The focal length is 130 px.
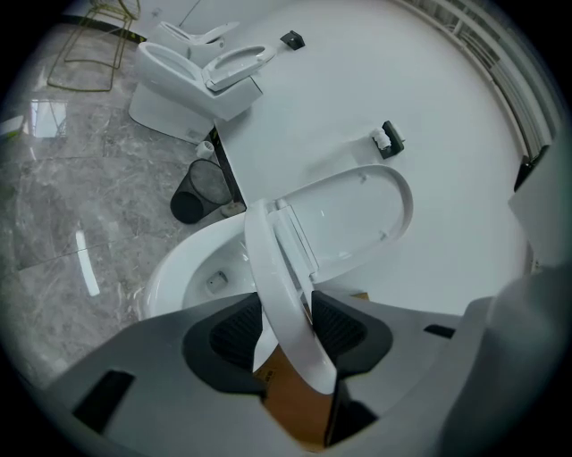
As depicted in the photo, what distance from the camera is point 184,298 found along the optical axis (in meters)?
0.179

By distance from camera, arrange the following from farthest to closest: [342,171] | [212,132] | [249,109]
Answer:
[212,132]
[249,109]
[342,171]

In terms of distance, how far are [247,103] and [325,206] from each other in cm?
80.9

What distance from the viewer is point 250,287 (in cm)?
51.1

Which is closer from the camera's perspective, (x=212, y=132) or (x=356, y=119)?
(x=356, y=119)

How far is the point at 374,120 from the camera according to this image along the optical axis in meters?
0.567

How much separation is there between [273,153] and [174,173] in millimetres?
617

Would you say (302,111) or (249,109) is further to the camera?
(249,109)

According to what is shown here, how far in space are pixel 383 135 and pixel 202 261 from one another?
860 millimetres

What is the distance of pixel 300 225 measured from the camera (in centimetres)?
55.4

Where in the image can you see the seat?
(278,286)

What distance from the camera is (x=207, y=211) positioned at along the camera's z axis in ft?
1.853

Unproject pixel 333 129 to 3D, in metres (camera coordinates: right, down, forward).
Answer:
(0.277, -0.569, 0.663)

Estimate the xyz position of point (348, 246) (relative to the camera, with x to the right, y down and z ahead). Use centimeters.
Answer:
(26.2, 8.2, 54.0)

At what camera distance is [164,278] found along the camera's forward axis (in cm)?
16.2

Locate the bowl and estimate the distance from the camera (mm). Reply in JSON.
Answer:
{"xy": [193, 267], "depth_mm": 212}

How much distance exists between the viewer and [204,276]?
436 millimetres

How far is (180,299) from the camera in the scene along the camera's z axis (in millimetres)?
169

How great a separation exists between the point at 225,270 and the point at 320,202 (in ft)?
1.556
